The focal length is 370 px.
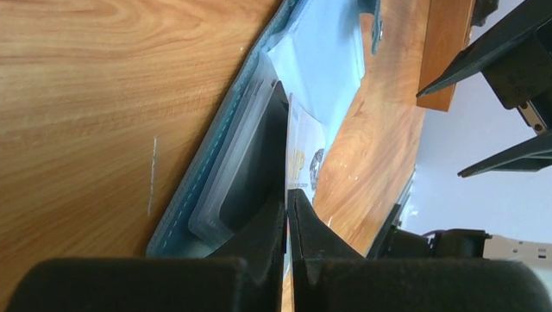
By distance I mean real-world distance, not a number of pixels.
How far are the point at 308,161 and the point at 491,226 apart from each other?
0.798 m

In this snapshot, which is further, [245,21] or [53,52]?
[245,21]

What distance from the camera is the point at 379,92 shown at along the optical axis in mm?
328

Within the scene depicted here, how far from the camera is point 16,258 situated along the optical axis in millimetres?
77

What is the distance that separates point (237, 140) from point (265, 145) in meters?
0.017

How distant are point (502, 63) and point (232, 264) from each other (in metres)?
0.310

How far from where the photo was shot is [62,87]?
0.076m

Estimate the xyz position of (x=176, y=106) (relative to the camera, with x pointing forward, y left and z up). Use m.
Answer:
(0.106, 0.028, 0.014)

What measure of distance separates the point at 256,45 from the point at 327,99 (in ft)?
0.229

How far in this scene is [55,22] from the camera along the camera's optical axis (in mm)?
71

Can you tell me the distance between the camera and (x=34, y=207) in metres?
0.077

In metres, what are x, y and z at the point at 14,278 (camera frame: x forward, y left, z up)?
(0.077, 0.053, -0.025)

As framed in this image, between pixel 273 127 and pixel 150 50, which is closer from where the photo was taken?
pixel 150 50

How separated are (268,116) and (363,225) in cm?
30.3

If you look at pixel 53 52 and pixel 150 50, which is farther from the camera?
pixel 150 50

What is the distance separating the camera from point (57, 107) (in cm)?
7.6

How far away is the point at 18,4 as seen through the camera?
0.214 ft

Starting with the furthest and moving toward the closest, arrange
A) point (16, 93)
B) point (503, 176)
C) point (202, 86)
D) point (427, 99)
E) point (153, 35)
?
1. point (503, 176)
2. point (427, 99)
3. point (202, 86)
4. point (153, 35)
5. point (16, 93)

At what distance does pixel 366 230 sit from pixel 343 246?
374 mm

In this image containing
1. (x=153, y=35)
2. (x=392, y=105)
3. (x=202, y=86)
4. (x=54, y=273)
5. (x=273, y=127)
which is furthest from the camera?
(x=392, y=105)

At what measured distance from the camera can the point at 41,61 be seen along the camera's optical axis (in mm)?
71

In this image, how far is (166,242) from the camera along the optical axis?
10.8 cm

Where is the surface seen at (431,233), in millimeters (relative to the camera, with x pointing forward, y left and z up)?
(621, -264, -130)
